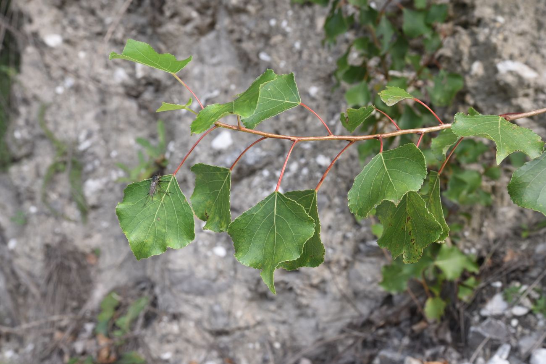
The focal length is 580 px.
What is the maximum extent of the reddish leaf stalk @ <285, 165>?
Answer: 3.9 cm
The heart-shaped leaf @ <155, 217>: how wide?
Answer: 5.0 cm
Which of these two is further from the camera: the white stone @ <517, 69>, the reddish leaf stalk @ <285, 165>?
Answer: the white stone
